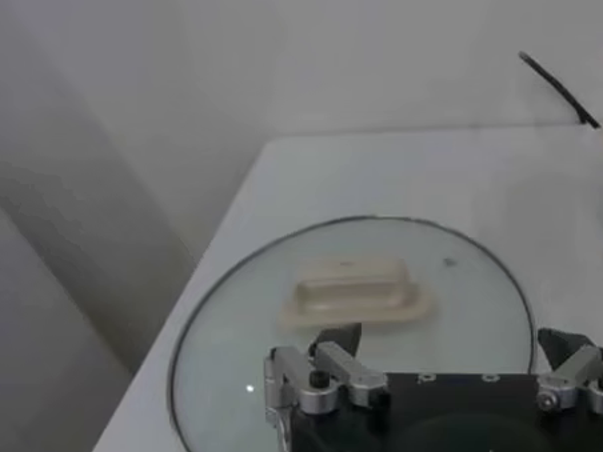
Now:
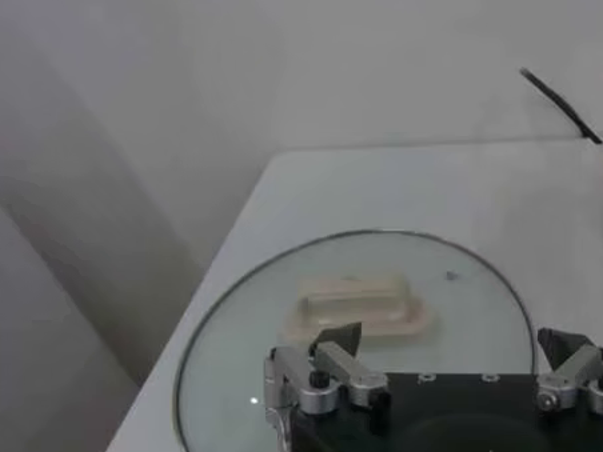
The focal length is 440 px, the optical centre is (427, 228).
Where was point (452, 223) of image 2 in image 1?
[450, 209]
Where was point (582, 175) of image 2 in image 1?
[580, 161]
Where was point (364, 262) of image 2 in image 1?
[361, 248]
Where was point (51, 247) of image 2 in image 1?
[41, 235]
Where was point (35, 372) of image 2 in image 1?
[27, 362]
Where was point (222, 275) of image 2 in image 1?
[216, 262]
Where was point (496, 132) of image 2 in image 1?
[494, 118]
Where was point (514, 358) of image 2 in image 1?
[513, 343]
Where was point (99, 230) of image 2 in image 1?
[90, 218]
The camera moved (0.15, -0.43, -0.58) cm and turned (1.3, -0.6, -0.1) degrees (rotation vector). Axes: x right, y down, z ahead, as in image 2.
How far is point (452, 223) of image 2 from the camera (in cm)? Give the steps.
Match in image 1: (450, 209)
Lens distortion: small
Without the rotation = (450, 209) rotated by (-1.3, 0.6, 0.1) degrees = (455, 219)
Shift in y = 219 - 223 = -4 px, too small to triangulate
Estimated depth ≈ 49.2 cm
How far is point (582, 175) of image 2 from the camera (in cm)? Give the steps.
Match in image 1: (580, 161)
Lens distortion: small
Without the rotation = (580, 161) rotated by (-1.3, 0.6, 0.1) degrees = (585, 171)
Shift in y = 171 - 175 = -4 px, too small to triangulate
Estimated depth ≈ 56.2 cm
